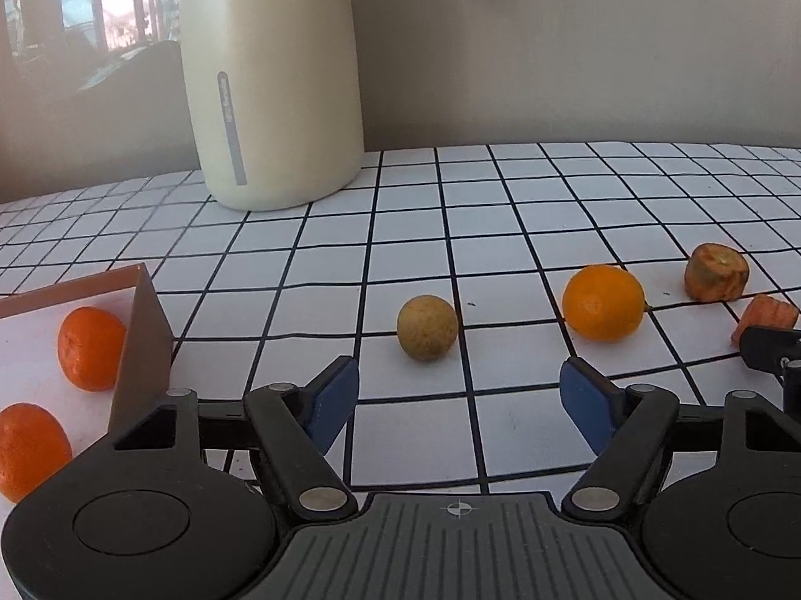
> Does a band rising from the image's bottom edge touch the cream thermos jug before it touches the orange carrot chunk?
No.
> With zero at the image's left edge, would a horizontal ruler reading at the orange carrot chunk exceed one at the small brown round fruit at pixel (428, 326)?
Yes.
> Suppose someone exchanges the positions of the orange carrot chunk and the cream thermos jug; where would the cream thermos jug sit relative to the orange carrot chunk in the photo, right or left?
Right.
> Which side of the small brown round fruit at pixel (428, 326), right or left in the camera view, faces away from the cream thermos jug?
Right.
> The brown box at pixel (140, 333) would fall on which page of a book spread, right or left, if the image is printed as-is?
Left.
